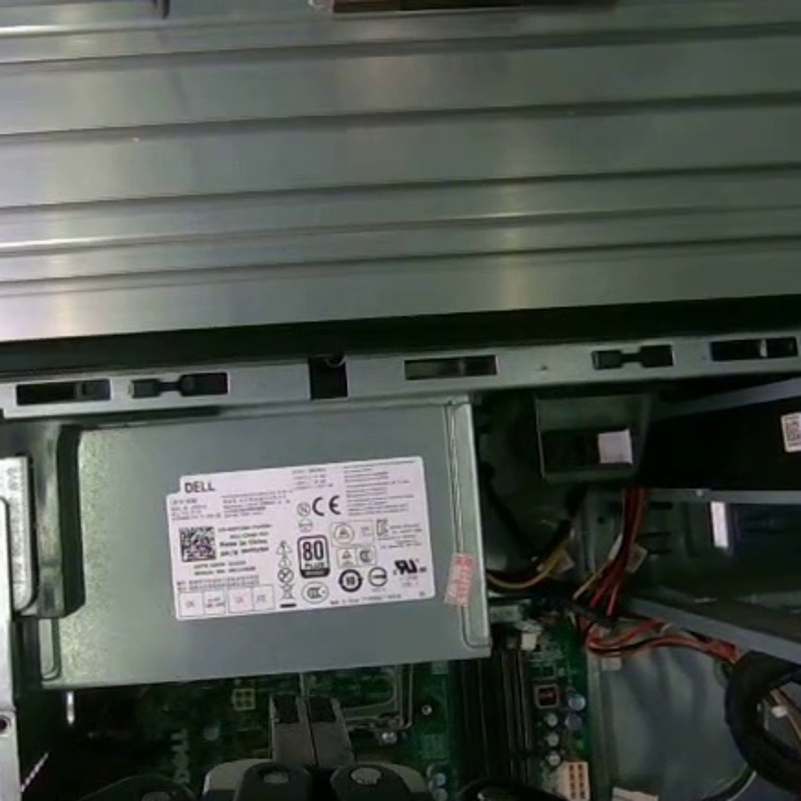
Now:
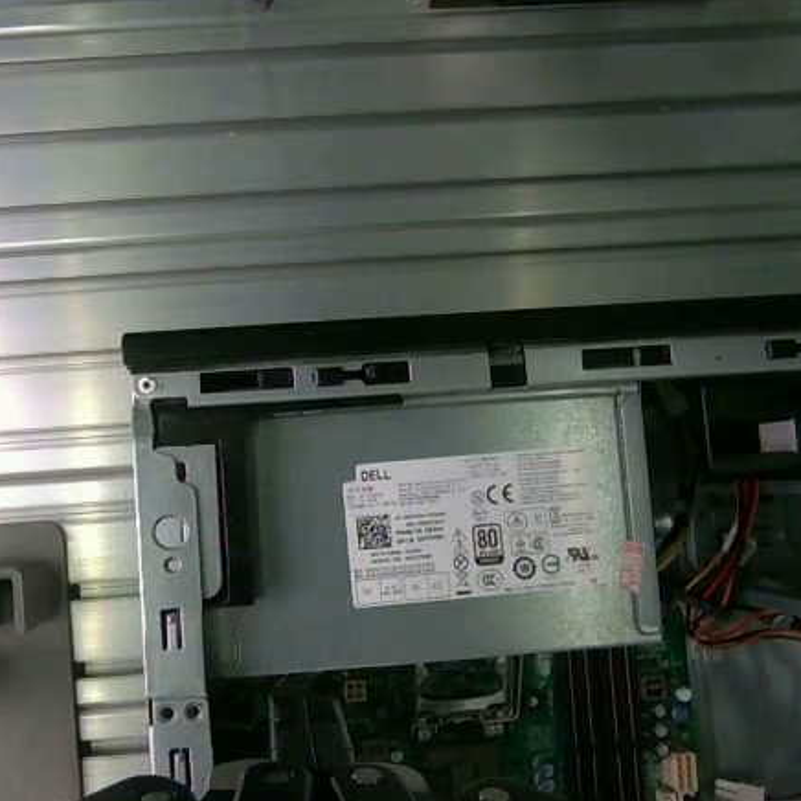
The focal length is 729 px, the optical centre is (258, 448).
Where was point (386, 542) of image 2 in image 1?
[210, 554]
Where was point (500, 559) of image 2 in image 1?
[326, 571]
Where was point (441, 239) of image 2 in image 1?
[343, 244]
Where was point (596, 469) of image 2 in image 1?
[424, 480]
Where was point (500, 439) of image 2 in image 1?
[327, 451]
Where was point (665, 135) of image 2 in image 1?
[571, 139]
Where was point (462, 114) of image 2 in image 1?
[365, 119]
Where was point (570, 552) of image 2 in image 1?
[397, 564]
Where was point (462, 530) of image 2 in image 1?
[287, 541]
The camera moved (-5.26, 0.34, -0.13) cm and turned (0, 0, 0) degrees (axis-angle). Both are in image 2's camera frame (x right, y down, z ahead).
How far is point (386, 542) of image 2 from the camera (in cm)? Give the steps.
Match in image 1: (210, 554)
Lens distortion: small
With the camera's turn undone = (210, 554) rotated by (0, 0, 0) degrees = (210, 554)
Parallax in x = 210 - 386 = -176 px
Pixels from centre = 210 - 258 = -48 px
Depth = (focal length * move right - pixels from centre * move ahead) / parallax = (729 * (-5.26) - (-48) * (-0.13)) / (-176) = (-3834.54 - 6.24) / (-176) = -3840.78 / (-176) = 21.8 cm
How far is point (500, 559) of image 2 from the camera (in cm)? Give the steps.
Match in image 1: (326, 571)
Lens distortion: small
With the camera's turn undone = (326, 571) rotated by (0, 0, 0) degrees = (326, 571)
Parallax in x = 326 - 500 = -174 px
Pixels from centre = 326 - 258 = 68 px
Depth = (focal length * move right - pixels from centre * move ahead) / parallax = (729 * (-5.26) - 68 * (-0.13)) / (-174) = (-3834.54 - (-8.84)) / (-174) = -3825.7 / (-174) = 22.0 cm
